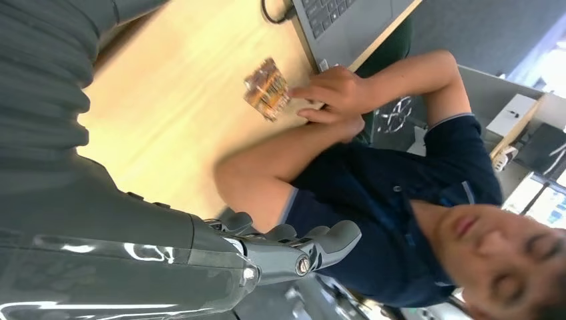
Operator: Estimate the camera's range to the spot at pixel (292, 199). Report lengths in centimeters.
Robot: 41 cm.
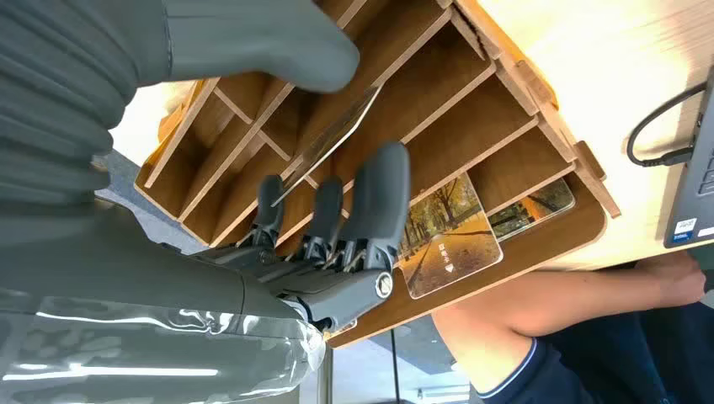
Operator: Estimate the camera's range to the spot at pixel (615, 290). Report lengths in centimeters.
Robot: 41 cm.
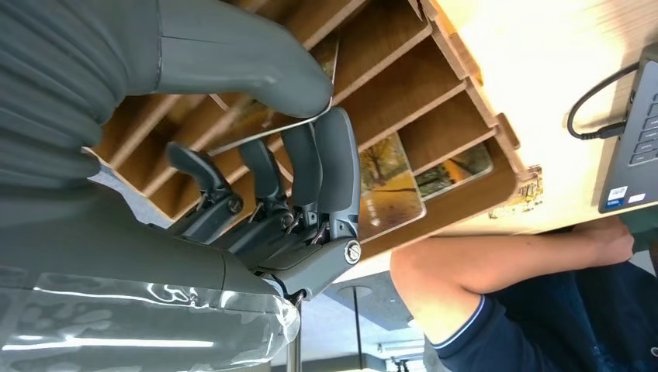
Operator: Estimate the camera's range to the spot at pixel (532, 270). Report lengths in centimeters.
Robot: 41 cm.
